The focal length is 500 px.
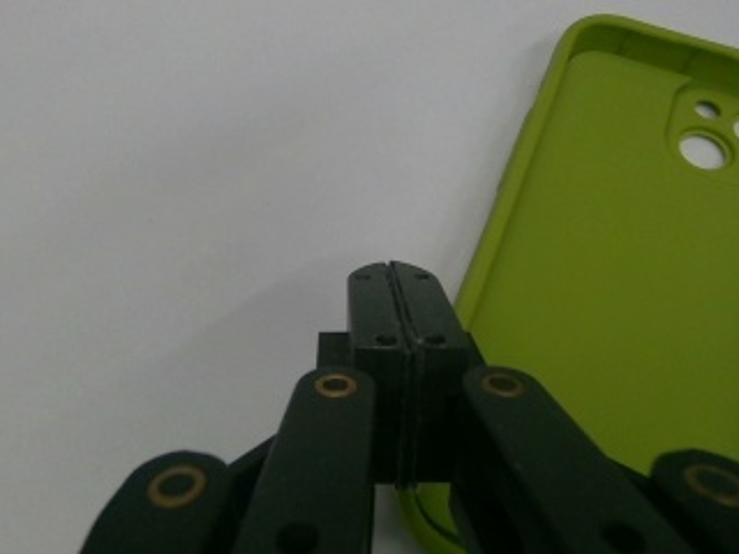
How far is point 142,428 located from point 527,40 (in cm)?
16.1

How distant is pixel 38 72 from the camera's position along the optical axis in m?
0.154

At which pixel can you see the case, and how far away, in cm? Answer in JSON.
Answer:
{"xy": [643, 289], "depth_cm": 12.8}

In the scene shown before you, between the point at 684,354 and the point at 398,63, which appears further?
the point at 398,63

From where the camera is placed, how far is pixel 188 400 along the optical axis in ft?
0.373

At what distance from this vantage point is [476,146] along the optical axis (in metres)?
0.147

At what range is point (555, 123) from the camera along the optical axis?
0.148 meters

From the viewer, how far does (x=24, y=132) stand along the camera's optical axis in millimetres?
144

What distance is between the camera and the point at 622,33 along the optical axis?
0.157 m

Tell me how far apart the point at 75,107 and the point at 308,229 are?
0.086m

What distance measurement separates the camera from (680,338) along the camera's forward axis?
4.89 inches

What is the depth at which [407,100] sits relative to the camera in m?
0.153

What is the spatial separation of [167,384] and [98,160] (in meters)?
0.072

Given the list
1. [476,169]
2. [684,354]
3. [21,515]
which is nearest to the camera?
[21,515]

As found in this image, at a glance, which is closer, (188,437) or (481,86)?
(188,437)

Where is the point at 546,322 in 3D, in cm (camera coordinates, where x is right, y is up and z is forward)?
(4.1, -1.1, 12.1)

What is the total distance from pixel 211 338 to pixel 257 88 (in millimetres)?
81

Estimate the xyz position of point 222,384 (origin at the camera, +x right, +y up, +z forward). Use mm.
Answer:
(-35, -25, 115)
